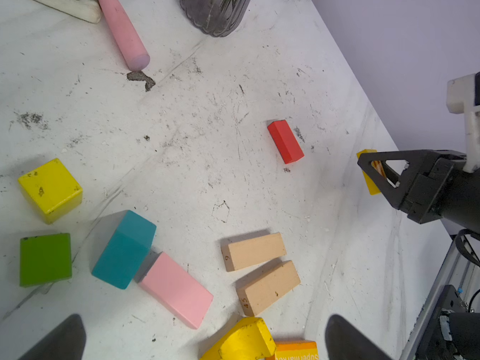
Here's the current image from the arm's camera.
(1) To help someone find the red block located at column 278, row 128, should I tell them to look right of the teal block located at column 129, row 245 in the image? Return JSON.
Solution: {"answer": "yes"}
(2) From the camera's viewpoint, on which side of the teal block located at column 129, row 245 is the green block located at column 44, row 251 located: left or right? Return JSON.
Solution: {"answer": "left"}
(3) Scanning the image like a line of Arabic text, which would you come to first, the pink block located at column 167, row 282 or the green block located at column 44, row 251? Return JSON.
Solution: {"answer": "the pink block"}
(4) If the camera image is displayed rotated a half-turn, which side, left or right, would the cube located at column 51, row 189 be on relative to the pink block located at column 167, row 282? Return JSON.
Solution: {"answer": "right"}
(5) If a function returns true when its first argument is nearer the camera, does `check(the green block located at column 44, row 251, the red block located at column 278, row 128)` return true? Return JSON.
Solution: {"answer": "yes"}
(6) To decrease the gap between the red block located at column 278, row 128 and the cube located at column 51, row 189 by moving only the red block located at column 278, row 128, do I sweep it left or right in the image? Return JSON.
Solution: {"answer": "left"}
